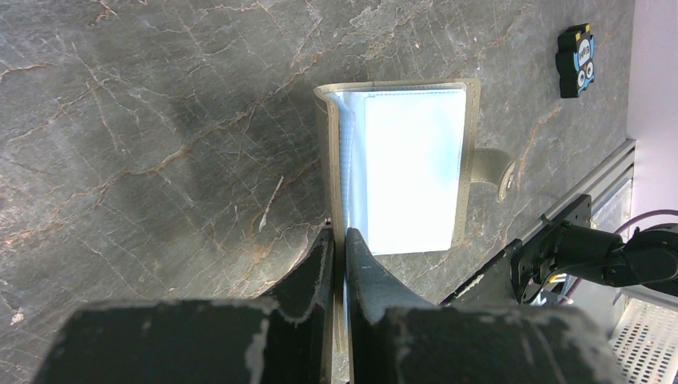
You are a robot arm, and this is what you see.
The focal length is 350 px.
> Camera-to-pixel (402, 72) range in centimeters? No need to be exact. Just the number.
25
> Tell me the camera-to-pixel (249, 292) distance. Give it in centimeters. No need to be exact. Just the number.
20
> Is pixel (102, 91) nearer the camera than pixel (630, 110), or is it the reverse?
pixel (102, 91)
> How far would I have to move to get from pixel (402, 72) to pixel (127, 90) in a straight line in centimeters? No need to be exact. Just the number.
17
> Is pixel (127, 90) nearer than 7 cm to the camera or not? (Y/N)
N
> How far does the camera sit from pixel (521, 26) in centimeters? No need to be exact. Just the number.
33
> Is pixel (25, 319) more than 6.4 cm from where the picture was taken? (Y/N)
Y
